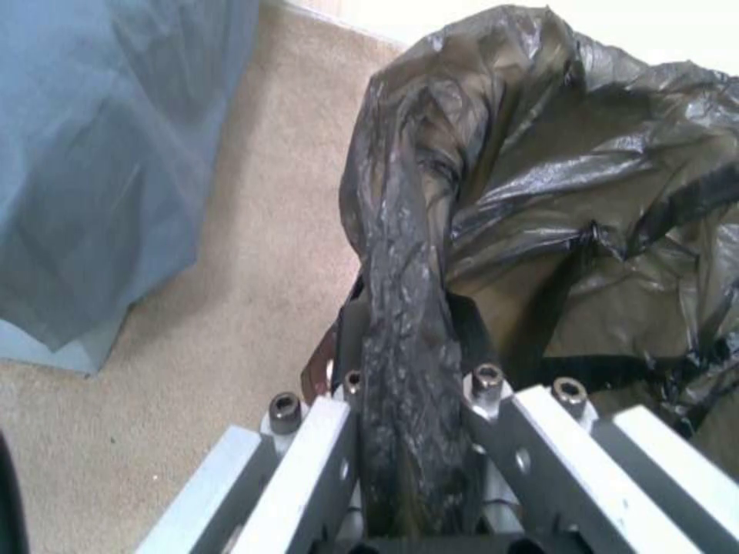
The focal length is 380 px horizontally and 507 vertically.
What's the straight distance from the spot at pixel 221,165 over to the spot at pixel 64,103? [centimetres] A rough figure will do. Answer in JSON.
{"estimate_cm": 36}

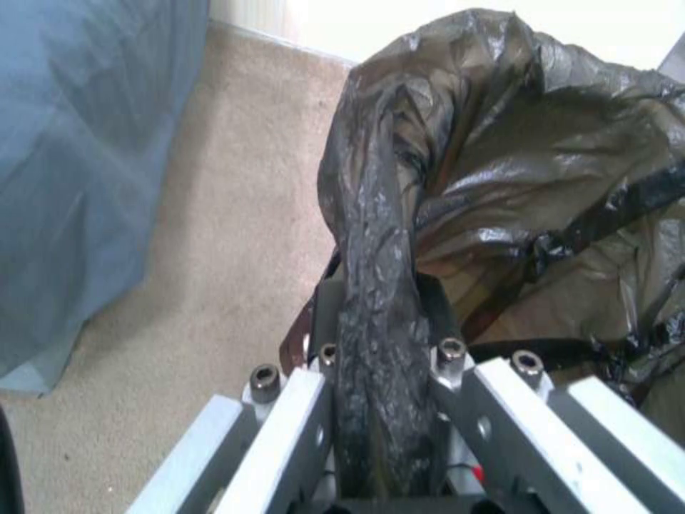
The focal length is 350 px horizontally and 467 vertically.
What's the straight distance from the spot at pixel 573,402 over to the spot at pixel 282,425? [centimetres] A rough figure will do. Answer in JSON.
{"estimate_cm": 7}

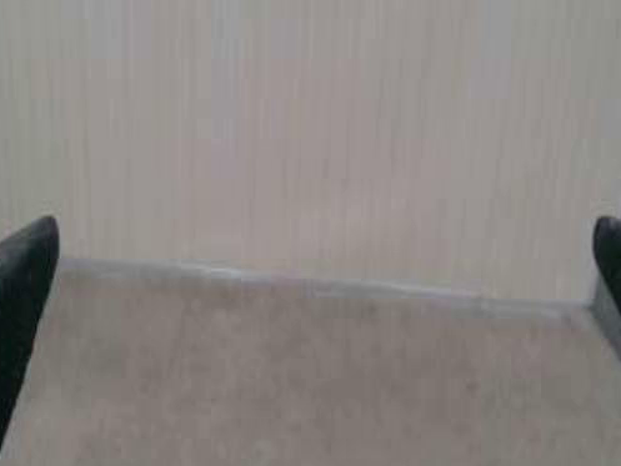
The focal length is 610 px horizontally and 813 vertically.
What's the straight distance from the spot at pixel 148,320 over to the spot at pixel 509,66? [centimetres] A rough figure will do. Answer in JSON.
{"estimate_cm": 58}

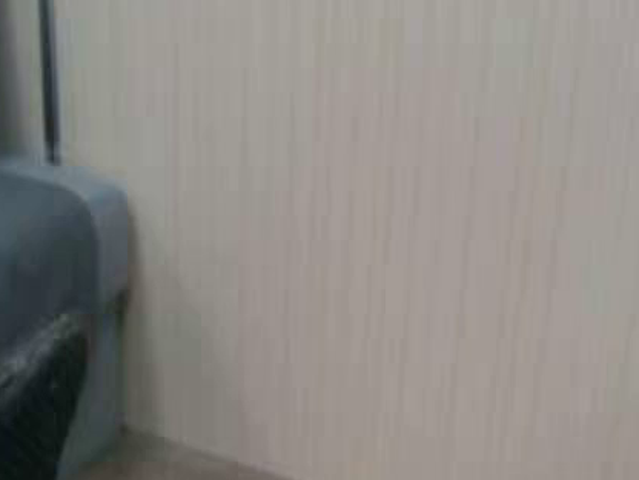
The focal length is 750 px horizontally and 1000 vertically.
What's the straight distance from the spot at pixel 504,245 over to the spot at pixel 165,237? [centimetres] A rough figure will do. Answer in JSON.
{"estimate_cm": 45}

